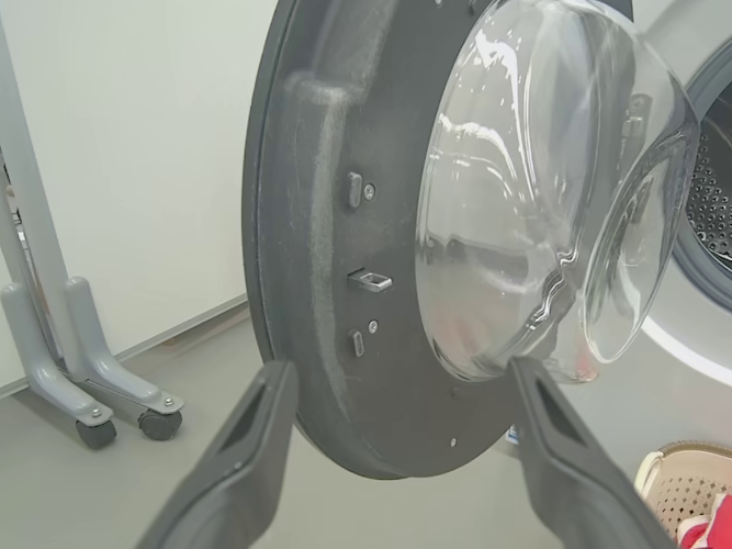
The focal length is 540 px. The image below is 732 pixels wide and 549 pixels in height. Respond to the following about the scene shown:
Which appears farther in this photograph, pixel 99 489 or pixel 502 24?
pixel 99 489

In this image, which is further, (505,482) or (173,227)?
(173,227)

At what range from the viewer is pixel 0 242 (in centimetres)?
79.9

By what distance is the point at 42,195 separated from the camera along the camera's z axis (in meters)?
0.798

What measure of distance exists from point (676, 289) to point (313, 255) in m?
0.513

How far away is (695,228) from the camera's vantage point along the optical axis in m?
0.563

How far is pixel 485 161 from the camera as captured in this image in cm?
27.7

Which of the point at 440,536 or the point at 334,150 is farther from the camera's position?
the point at 440,536

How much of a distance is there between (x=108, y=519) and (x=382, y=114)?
0.574 meters

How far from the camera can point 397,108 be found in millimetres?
245

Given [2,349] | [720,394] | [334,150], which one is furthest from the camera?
[2,349]

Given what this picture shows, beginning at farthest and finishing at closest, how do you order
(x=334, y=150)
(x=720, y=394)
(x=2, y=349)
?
1. (x=2, y=349)
2. (x=720, y=394)
3. (x=334, y=150)

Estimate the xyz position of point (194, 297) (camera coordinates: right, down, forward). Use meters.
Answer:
(-0.329, 0.045, 1.064)

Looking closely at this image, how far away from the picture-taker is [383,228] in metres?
0.254

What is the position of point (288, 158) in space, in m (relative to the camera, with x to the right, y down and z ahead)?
(-0.031, -0.048, 0.228)

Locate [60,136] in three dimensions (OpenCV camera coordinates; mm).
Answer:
(-438, -199, 808)

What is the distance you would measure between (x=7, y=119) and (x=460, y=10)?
0.736 m

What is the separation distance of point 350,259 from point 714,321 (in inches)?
20.58

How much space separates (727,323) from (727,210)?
0.414 feet

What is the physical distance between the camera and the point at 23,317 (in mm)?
829

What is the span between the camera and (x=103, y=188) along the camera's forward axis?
0.874 meters

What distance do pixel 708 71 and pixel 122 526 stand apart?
0.767 meters

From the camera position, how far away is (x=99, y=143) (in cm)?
85.4
